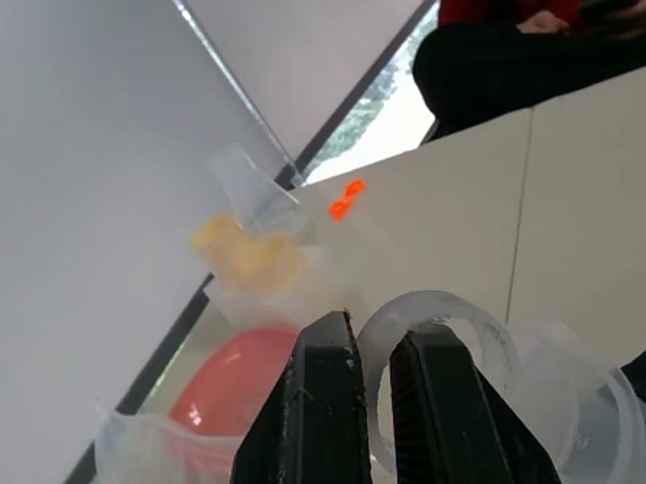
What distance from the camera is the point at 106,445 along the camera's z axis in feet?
1.409

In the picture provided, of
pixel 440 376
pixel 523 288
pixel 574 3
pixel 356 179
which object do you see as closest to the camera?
pixel 440 376

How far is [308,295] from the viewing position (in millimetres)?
494

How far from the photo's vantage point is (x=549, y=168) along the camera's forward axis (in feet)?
1.731

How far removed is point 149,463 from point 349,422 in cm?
38.1

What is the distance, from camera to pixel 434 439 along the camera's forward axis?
0.211ft

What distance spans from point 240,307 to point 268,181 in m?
0.197

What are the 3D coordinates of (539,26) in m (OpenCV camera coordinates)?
(0.345, -0.343, 0.934)

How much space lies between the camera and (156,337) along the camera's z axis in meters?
0.776

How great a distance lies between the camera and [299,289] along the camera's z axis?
1.616 ft

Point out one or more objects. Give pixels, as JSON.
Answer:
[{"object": "plunger ring", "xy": [428, 305]}]

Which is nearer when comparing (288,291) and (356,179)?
(288,291)

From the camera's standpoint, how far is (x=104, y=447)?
0.431 metres

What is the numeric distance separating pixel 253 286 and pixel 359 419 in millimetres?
449

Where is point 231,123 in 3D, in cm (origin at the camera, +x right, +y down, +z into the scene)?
(-15.7, -20.3, 99.3)

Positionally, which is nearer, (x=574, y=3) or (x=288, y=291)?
(x=288, y=291)

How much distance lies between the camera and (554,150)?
0.545 m

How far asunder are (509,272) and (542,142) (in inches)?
7.26
